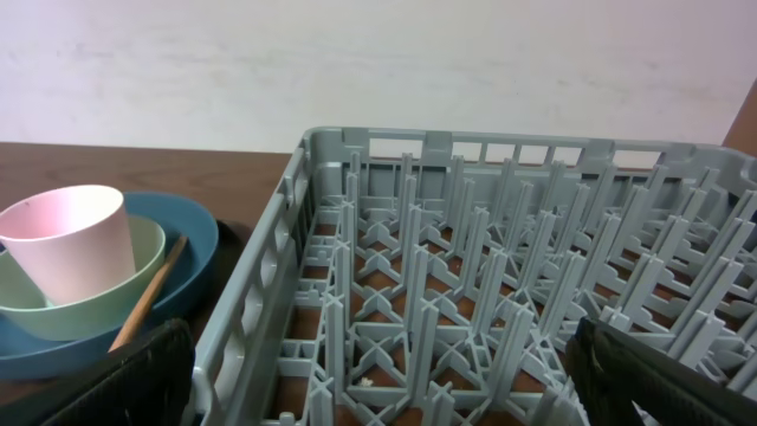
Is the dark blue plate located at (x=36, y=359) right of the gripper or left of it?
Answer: Left
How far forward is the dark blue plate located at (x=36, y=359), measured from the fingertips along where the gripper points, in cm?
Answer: 9.5 centimeters
